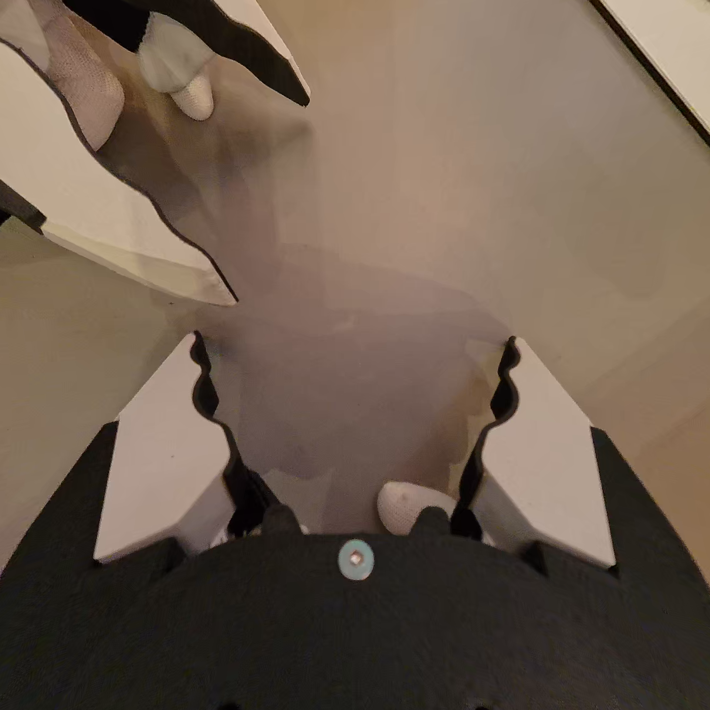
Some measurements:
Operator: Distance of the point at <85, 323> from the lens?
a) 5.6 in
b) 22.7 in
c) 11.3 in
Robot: a) 5.6 in
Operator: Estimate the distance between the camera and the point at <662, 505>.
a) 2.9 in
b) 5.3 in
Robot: b) 5.3 in
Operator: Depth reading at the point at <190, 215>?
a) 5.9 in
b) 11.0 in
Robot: a) 5.9 in
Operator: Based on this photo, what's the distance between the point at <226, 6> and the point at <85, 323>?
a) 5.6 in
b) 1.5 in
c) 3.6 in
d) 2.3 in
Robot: a) 5.6 in
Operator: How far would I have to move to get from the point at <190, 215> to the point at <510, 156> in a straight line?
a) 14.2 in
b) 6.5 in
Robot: b) 6.5 in
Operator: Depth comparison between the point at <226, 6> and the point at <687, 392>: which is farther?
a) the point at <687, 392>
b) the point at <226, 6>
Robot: a) the point at <687, 392>
